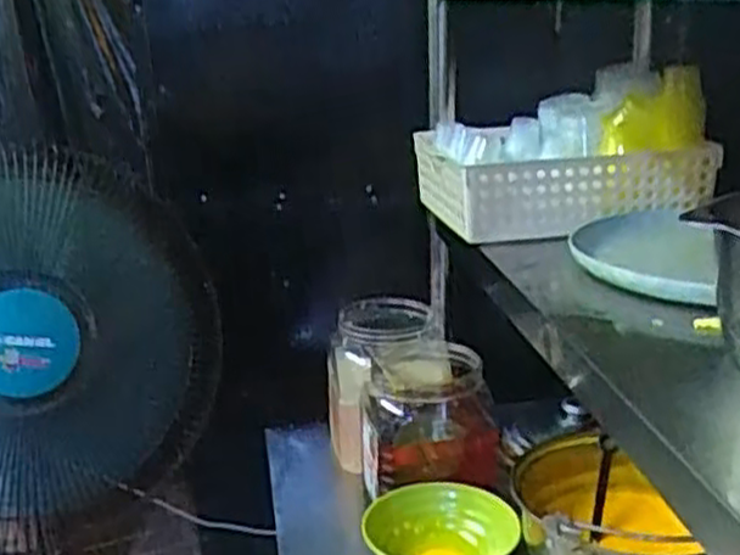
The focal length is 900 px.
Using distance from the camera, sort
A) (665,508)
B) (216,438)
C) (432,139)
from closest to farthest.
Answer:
(665,508), (432,139), (216,438)

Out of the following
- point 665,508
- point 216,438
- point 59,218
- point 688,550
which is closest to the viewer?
point 688,550

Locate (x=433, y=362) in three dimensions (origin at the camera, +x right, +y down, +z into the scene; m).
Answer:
(0.072, 0.096, 1.013)

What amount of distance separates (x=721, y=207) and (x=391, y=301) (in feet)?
1.783

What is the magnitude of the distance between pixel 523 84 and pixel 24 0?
0.904 m

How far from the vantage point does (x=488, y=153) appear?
3.191 feet

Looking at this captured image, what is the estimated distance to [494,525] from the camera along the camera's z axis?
0.884 m

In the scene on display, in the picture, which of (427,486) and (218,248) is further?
(218,248)

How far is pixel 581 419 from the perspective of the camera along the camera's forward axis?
105.2 centimetres

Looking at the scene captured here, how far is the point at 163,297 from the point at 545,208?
0.416 m

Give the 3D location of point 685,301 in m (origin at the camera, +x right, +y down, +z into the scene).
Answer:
(0.236, 0.018, 0.668)

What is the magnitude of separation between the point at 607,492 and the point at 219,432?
587 millimetres

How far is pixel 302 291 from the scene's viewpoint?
4.019 ft

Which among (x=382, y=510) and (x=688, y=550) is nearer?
(x=688, y=550)

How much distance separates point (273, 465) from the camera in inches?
49.43

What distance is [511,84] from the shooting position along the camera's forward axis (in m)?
1.058

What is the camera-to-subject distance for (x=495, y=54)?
2.895 feet

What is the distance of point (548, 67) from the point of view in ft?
3.350

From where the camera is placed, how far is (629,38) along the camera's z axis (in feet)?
3.281

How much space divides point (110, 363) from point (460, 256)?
15.97 inches

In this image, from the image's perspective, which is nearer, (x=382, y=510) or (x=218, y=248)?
(x=382, y=510)

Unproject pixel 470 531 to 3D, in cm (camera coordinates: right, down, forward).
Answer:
(10.0, 25.2, 89.0)

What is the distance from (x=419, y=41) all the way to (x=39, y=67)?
0.851 m
